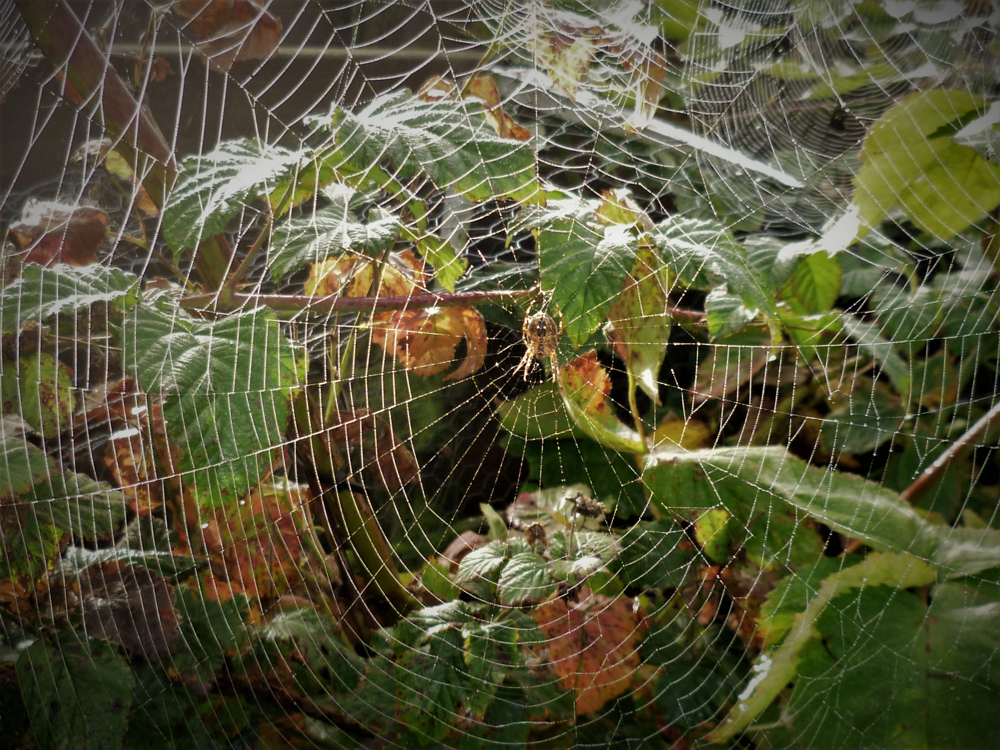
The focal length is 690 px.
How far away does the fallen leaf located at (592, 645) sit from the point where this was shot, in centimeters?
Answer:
Somewhere near 22.8 cm.
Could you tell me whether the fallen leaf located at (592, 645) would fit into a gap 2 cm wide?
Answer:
No.
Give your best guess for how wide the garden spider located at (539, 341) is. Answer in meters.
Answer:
Something like 0.012 m.
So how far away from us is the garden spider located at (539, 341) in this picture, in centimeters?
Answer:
The depth is 24.7 cm.
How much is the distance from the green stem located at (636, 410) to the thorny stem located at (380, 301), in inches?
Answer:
My estimate is 3.9 in.
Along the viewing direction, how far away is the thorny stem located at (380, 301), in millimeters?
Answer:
231 mm, roughly.
